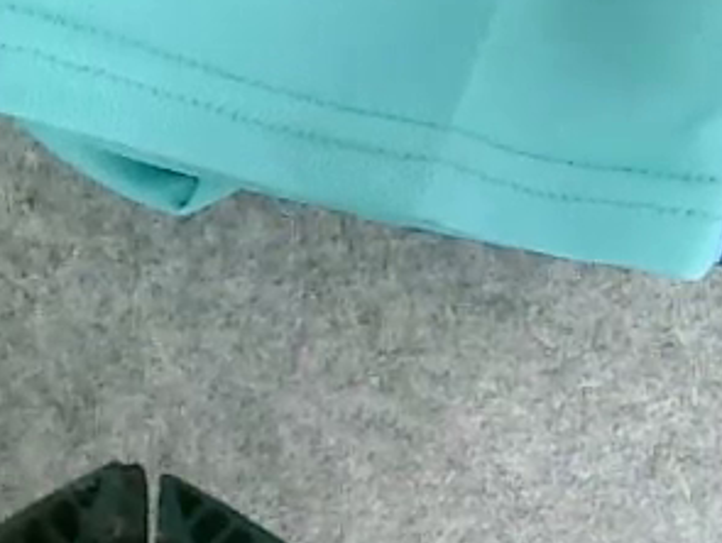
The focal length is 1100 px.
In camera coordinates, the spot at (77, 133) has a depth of eighteen centimetres.
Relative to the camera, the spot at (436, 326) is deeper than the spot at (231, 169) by six centimetres.
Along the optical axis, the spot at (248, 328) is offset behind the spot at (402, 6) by four centimetres.
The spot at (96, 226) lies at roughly twenty-three centimetres from the camera.
